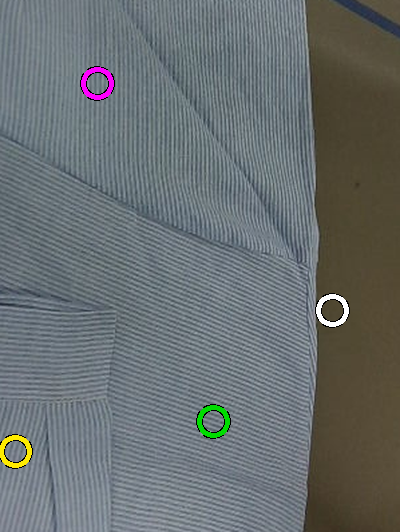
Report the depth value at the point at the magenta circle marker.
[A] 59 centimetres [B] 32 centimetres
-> B
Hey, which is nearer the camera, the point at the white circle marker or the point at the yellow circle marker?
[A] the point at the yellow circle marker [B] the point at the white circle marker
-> A
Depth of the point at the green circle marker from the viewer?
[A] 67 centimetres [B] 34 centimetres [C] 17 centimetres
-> B
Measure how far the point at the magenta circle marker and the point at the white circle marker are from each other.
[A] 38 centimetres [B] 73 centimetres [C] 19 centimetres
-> C
